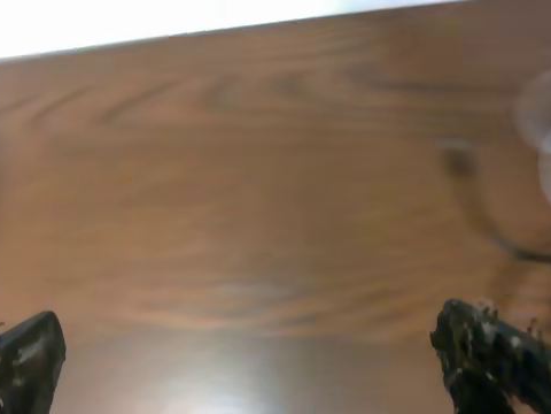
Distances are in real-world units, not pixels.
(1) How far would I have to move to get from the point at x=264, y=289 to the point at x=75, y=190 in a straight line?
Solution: ~259 mm.
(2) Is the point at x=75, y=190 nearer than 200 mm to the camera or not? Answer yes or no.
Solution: No.
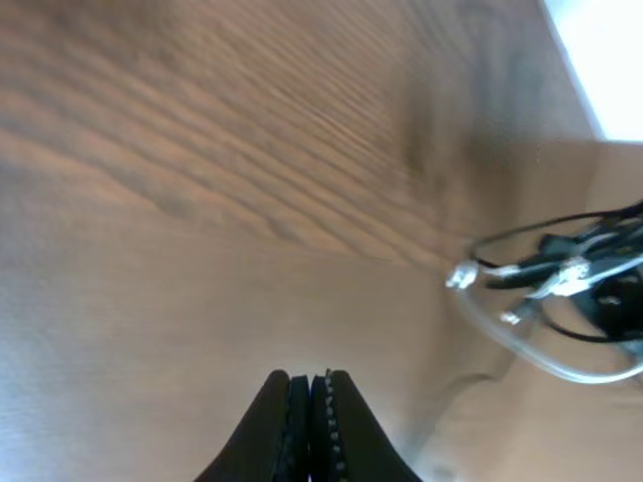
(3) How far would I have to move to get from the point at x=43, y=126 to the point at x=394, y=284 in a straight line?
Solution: ~329 mm.
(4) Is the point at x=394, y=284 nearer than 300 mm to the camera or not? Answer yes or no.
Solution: No.
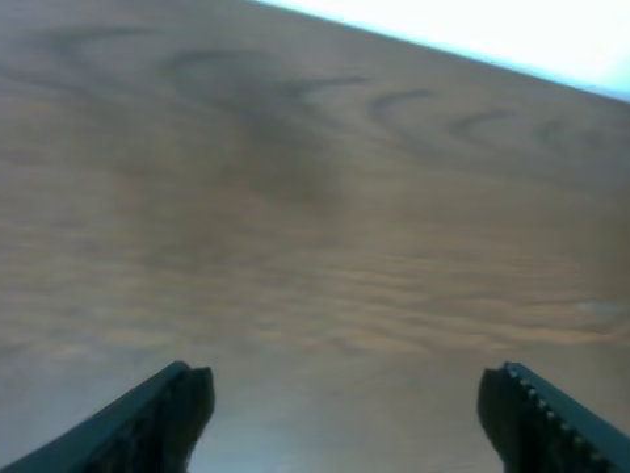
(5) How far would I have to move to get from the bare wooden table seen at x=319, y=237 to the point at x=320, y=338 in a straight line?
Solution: ~91 mm.
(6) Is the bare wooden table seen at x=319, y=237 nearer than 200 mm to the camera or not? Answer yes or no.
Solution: No.
